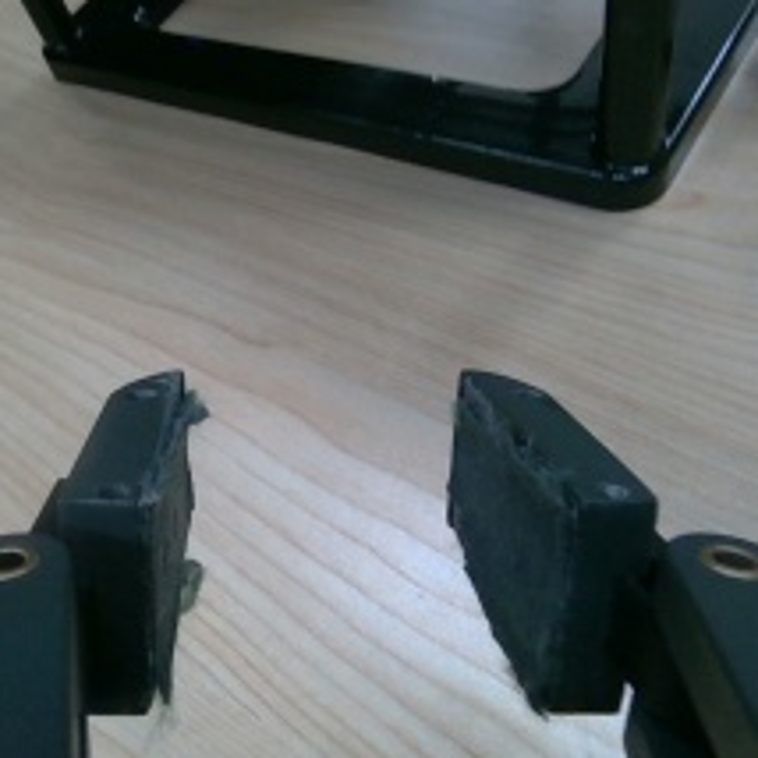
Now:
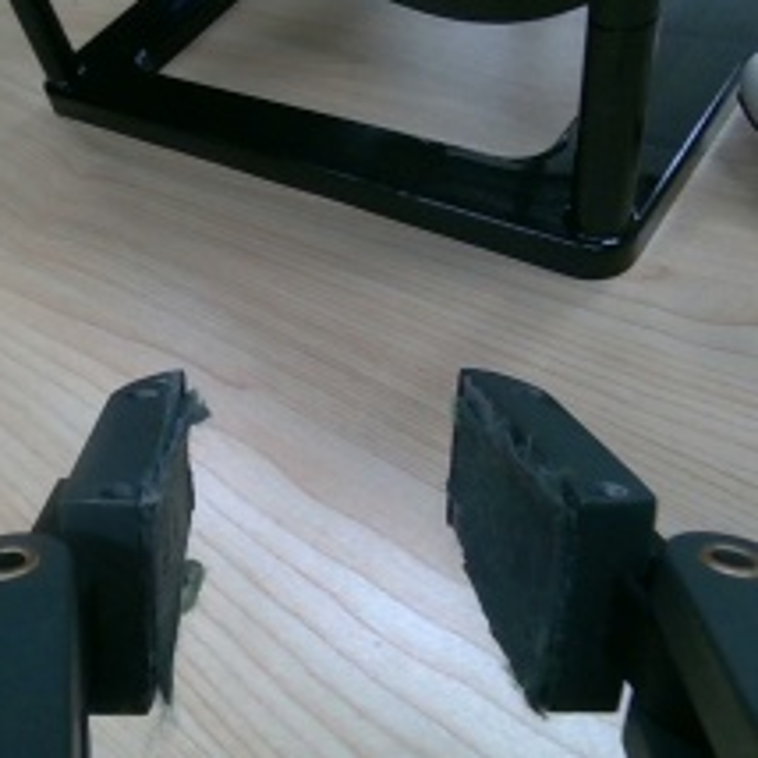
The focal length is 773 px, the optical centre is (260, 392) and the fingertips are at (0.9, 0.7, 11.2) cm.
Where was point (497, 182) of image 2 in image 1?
[516, 117]
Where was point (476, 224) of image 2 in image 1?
[497, 163]
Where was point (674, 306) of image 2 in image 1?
[711, 233]
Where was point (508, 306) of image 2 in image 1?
[534, 244]
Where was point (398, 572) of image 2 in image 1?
[437, 522]
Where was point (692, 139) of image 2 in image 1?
[721, 59]
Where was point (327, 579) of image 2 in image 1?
[365, 534]
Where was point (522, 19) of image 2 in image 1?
out of view
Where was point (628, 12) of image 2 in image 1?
out of view
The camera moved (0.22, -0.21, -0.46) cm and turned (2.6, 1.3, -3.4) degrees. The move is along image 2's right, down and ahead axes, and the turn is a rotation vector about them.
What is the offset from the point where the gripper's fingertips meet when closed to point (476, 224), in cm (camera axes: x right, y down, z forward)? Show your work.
In image 1: (497, 163)
Lens distortion: small
With the camera's turn undone = (497, 163) rotated by (-2.6, -1.3, 3.4) degrees = (487, 216)
Disparity in x = 487 − 476 = 11 px
Pixels from centre = 487 − 260 = 227 px
Depth = (focal length × move right − pixels from centre × move ahead) ÷ disparity = (773 × 0.22 − 227 × (-0.46)) ÷ 11 = (170.06 − (-104.42)) ÷ 11 = 274.48 ÷ 11 = 25.0 cm
Right of the camera = (x − centre x) × depth ÷ focal length = (476 − 260) × 25.0 ÷ 773 = 7.0 cm
Down from the camera = (y − centre y) × depth ÷ focal length = (224 − 392) × 25.0 ÷ 773 = -5.4 cm
From the fingertips = (right, down, depth) − fingertips = (7.0, -5.4, 25.0) − (0.9, 0.7, 11.2) = (6.1, -6.1, 13.8) cm
Between the fingers? no
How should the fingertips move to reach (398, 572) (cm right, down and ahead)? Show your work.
In image 1: (437, 522)
Lens distortion: small
With the camera's turn undone = (437, 522) rotated by (-2.6, -1.3, 3.4) degrees = (411, 567)
Disparity in x = 411 − 398 = 13 px
Pixels from centre = 411 − 260 = 151 px
Depth = (focal length × move right − pixels from centre × move ahead) ÷ disparity = (773 × 0.22 − 151 × (-0.46)) ÷ 13 = (170.06 − (-69.46)) ÷ 13 = 239.52 ÷ 13 = 18.4 cm
Right of the camera = (x − centre x) × depth ÷ focal length = (398 − 260) × 18.4 ÷ 773 = 3.3 cm
Down from the camera = (y − centre y) × depth ÷ focal length = (572 − 392) × 18.4 ÷ 773 = 4.3 cm
From the fingertips = (right, down, depth) − fingertips = (3.3, 4.3, 18.4) − (0.9, 0.7, 11.2) = (2.4, 3.6, 7.2) cm
Between the fingers? no
